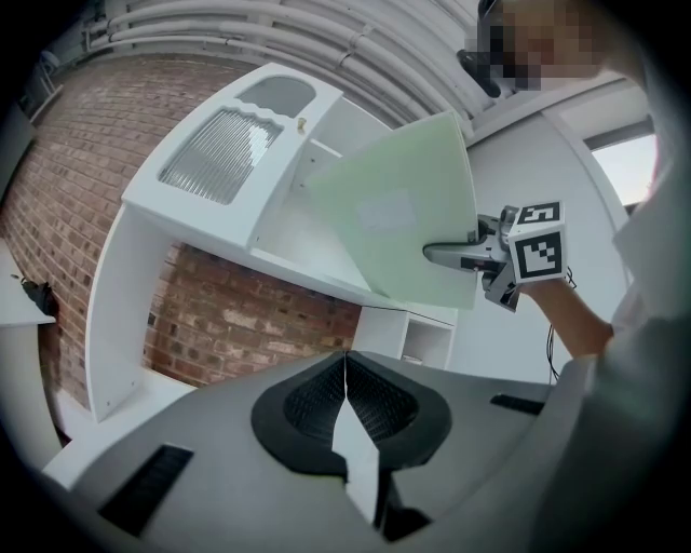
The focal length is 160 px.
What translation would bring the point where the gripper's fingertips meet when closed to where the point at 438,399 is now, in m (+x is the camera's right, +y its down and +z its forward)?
(0.026, -0.008, -0.064)

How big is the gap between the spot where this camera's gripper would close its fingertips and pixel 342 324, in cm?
58.6

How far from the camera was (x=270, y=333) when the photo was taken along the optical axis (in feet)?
1.769

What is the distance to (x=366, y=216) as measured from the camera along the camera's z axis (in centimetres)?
25.7

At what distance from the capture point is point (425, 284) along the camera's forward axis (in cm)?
29.7

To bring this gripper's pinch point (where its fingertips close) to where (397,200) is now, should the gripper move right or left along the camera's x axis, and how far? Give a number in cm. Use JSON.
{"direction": "right", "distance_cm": 6.6}

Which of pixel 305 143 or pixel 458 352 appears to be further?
pixel 458 352

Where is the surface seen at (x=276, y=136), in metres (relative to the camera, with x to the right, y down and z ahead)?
(-0.154, -0.314, 0.290)

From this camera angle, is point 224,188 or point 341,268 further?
point 341,268

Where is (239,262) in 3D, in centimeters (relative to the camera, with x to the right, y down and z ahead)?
(-31.9, -3.5, 44.3)

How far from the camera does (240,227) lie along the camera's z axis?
24.3cm

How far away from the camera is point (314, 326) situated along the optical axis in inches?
24.31

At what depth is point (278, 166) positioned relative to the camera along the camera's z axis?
280 millimetres

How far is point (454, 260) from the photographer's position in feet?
0.655

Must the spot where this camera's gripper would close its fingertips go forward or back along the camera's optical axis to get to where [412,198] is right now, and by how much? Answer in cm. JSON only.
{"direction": "forward", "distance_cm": 8.5}

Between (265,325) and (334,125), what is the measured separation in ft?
2.712

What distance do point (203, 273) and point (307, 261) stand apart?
1.198ft

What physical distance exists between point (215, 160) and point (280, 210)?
11.59 inches

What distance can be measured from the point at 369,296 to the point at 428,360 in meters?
0.428

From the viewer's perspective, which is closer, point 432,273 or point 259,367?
point 432,273

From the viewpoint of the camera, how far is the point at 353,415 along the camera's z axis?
0.438 m

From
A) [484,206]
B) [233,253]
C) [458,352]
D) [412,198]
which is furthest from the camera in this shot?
[484,206]

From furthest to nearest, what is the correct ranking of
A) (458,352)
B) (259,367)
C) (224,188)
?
(458,352)
(259,367)
(224,188)

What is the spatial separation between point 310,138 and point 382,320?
1.819 feet

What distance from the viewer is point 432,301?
32.1cm

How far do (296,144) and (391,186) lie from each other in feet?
0.875

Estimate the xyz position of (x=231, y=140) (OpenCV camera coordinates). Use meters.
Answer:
(-0.240, -0.285, 0.246)
